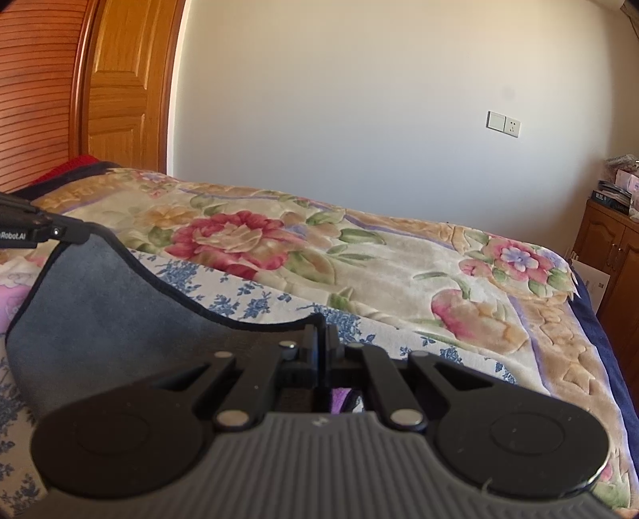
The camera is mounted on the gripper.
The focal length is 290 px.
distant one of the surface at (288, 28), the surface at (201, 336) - The surface at (288, 28).
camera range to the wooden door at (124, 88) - 116.7 cm.
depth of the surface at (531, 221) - 121.5 cm.
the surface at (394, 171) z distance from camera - 137.4 cm.
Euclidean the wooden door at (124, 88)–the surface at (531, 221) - 230.2 cm.
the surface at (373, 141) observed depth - 135.0 cm.
